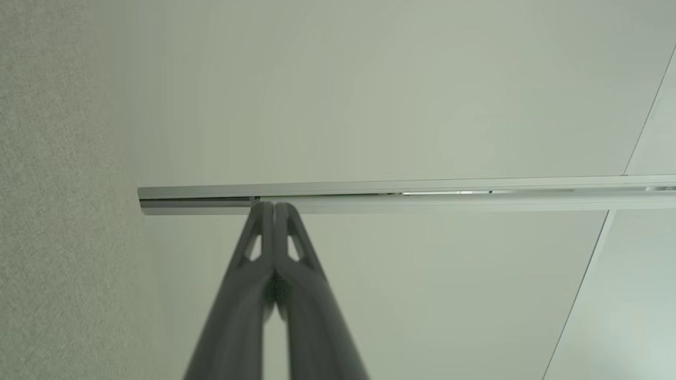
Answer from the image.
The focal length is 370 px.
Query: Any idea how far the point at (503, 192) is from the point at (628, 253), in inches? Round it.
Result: About 15 in, straight-line.
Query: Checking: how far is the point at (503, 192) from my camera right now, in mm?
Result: 826 mm, roughly.
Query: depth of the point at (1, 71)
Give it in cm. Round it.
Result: I'd estimate 18 cm.
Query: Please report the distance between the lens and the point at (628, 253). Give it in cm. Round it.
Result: Close to 94 cm.
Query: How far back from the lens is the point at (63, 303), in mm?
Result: Around 230 mm.
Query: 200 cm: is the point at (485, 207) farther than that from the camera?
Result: no
